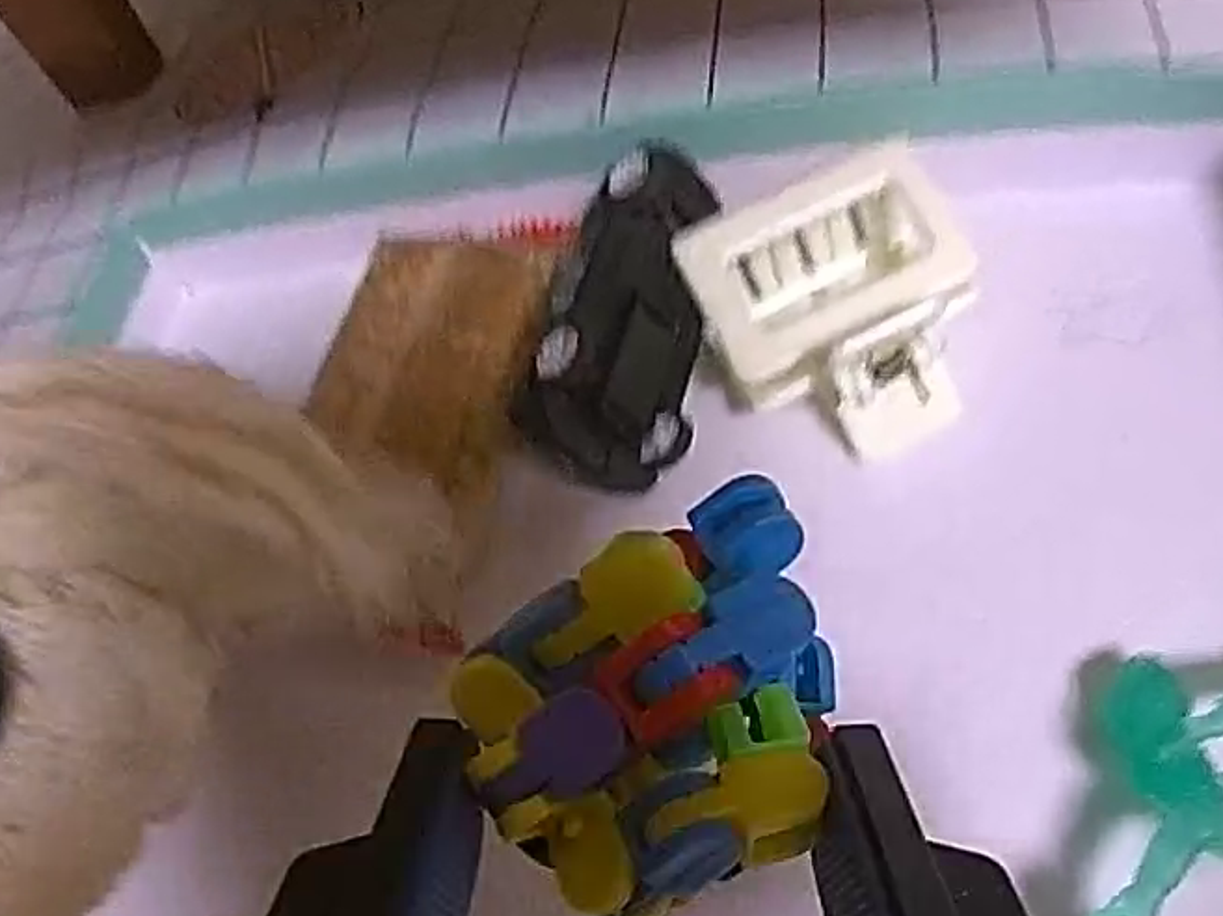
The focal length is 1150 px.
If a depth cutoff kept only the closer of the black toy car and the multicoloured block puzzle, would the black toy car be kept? No.
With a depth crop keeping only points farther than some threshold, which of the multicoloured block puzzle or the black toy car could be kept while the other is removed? The black toy car.
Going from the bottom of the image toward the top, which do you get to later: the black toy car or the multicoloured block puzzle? The black toy car.
